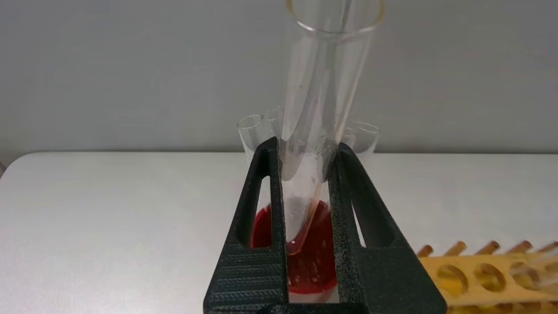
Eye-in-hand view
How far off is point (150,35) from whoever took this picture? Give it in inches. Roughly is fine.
12 in
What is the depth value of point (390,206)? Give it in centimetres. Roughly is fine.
38 cm
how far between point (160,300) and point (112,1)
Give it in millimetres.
271 mm
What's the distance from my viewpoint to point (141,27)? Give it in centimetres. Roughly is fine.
30 cm
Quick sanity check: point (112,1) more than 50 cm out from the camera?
no
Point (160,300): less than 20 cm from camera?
no
